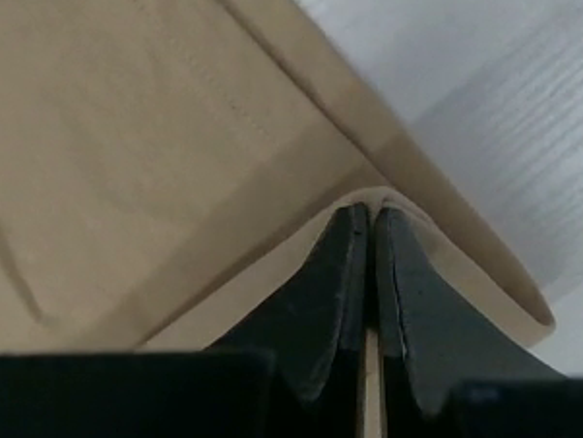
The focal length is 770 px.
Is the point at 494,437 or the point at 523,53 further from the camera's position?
the point at 523,53

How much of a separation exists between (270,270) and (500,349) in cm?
13.0

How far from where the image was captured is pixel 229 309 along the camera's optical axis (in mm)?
216

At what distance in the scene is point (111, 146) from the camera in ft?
0.677

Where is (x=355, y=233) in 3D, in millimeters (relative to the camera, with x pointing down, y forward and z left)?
(2, 129, -11)

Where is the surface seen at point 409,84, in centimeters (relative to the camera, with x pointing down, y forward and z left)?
(-3.4, 18.8, -3.0)

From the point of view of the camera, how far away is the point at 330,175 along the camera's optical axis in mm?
199

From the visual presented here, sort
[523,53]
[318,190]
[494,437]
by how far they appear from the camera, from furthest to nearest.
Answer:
[318,190] → [523,53] → [494,437]

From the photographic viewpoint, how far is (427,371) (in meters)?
0.074

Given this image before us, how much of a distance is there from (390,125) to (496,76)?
0.097 feet

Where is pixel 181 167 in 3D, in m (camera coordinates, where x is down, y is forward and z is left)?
(-0.014, 0.205, 0.029)

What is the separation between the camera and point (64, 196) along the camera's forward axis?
8.41 inches

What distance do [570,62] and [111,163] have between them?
0.399ft

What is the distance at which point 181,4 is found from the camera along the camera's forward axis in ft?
0.622

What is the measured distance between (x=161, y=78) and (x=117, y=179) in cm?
3.1

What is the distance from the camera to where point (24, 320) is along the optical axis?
0.229m

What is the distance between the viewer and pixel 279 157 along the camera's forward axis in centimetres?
20.0

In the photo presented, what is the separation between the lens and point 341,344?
8.5cm

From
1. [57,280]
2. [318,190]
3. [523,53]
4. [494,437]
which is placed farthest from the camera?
[57,280]

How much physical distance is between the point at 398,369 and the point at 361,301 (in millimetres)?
26

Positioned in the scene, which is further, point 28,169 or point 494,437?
point 28,169

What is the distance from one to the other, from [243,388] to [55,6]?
17.9 centimetres

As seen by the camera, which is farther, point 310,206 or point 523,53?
point 310,206
